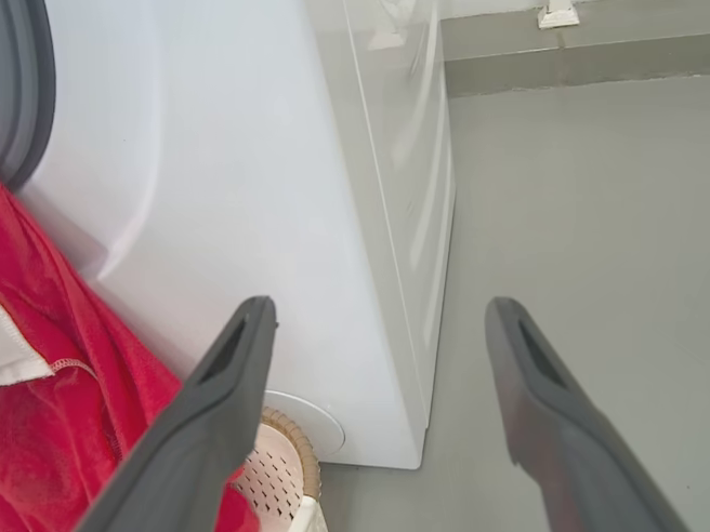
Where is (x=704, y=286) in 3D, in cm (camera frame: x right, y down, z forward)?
(36.4, 2.1, 54.6)

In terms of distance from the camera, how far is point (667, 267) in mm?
579

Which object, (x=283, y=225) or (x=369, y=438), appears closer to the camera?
(x=283, y=225)

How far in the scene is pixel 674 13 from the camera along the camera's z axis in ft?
2.944

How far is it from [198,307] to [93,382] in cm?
11.0

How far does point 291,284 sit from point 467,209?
479 millimetres

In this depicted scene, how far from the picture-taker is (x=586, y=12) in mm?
975

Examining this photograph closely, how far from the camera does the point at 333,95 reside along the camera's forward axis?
9.62 inches

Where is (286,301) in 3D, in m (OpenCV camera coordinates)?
(-0.040, 0.021, 0.319)

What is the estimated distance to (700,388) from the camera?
0.455 m

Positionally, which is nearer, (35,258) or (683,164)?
(35,258)

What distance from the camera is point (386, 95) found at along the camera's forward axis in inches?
13.62

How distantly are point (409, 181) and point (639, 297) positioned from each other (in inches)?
12.08

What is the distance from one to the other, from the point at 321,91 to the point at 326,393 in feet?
0.720

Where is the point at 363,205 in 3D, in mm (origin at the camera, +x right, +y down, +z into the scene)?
(5, -33, 291)

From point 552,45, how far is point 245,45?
822 millimetres

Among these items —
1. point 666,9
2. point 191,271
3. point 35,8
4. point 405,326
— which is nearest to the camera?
point 35,8

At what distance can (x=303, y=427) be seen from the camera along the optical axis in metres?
0.415

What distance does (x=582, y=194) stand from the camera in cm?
71.0

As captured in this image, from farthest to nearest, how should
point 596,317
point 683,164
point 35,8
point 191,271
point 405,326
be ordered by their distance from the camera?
point 683,164 → point 596,317 → point 405,326 → point 191,271 → point 35,8

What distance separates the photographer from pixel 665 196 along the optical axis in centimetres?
66.7

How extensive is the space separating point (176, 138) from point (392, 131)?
0.151m

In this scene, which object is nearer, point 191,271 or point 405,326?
point 191,271
